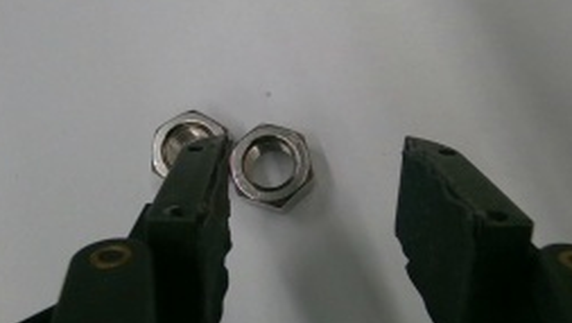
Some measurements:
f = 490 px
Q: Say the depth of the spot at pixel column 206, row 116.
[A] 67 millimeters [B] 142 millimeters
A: B
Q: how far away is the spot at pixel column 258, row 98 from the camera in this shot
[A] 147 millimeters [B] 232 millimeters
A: A
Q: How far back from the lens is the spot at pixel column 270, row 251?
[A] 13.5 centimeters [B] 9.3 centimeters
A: A
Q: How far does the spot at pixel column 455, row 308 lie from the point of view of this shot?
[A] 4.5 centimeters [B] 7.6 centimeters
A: B
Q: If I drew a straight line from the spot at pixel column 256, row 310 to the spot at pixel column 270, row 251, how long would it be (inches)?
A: 0.6 inches
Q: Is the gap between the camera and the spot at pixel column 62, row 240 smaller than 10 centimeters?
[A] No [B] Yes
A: A
